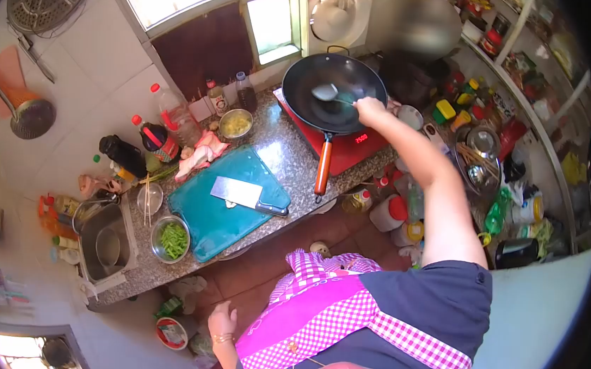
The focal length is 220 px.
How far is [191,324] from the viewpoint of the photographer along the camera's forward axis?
1.060 meters

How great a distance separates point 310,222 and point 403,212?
603 mm

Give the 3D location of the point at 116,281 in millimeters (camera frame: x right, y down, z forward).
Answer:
(-761, 444, 622)

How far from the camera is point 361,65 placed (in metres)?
0.682

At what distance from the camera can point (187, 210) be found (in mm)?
719

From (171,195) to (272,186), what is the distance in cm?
39.4

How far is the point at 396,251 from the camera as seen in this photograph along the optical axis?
132.8cm

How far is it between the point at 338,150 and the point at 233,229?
1.433 feet

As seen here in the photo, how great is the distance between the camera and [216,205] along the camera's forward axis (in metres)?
0.730

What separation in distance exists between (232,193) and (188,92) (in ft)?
1.336

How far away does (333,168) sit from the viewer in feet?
2.285

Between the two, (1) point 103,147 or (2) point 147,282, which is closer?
(1) point 103,147

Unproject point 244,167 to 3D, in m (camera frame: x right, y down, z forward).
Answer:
(-0.186, -0.060, 0.770)

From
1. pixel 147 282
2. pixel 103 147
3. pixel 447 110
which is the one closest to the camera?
pixel 103 147

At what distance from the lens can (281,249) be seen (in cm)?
138.7

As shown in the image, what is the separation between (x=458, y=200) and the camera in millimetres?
257

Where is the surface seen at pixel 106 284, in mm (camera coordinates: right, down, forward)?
(-833, 478, 612)

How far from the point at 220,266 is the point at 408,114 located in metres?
1.430

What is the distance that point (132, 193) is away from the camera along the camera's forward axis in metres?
0.750

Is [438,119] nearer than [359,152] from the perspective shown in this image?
No

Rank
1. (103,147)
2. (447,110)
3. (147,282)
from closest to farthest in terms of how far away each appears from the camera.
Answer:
(103,147), (147,282), (447,110)

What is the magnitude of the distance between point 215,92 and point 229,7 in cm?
32.8
